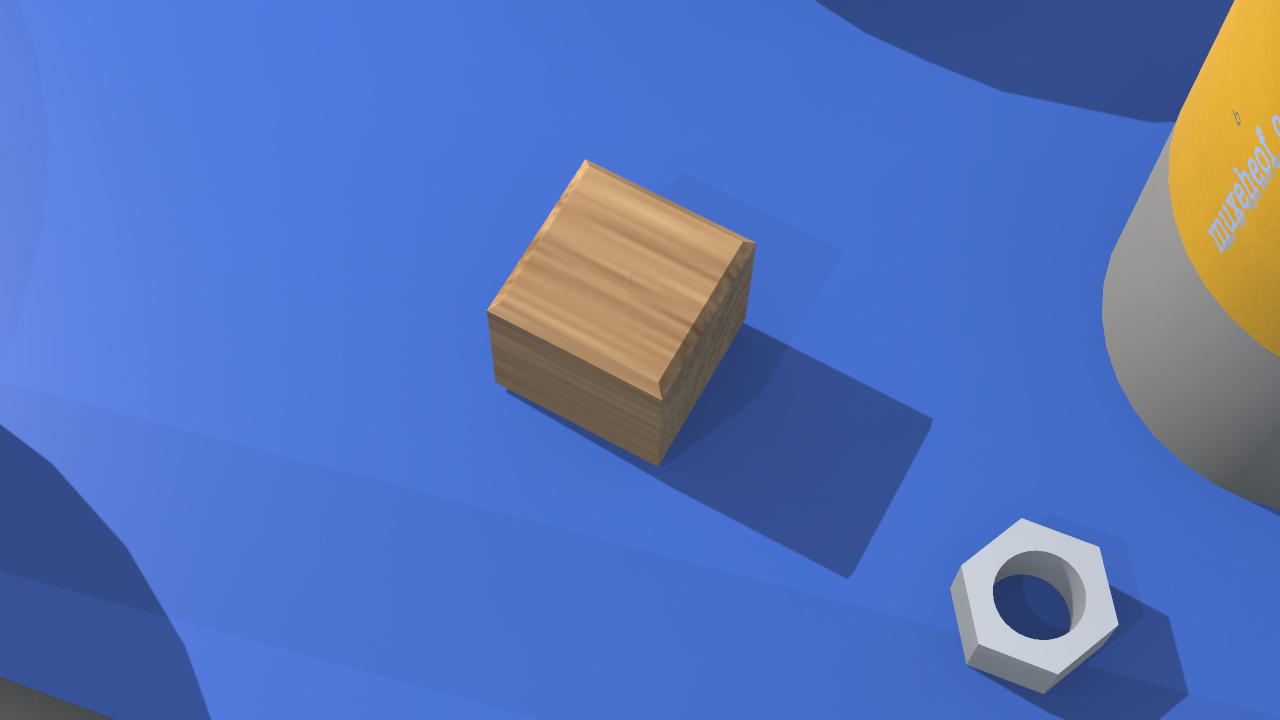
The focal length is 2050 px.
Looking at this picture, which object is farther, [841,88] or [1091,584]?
[841,88]

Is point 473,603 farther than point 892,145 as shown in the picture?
No

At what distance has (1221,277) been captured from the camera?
0.258 m

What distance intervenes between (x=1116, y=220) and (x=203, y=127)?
14.1cm

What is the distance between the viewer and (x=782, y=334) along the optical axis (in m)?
0.303

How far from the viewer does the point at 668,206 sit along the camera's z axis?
28.1 centimetres

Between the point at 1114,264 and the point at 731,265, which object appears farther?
the point at 1114,264

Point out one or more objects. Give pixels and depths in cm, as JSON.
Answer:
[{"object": "nut", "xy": [1048, 564], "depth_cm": 28.3}]

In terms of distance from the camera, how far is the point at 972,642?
0.277 meters

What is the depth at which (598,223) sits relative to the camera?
0.919 feet

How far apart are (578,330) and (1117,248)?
0.278ft

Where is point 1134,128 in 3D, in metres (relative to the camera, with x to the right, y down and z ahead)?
(0.077, -0.036, 0.319)

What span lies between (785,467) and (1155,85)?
8.8 centimetres

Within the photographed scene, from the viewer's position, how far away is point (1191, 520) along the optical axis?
29.2 cm

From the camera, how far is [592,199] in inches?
11.08

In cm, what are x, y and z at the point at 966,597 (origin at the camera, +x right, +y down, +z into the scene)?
(4.4, 3.2, 27.7)

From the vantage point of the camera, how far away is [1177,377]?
282 millimetres

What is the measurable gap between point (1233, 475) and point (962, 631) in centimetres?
4.5
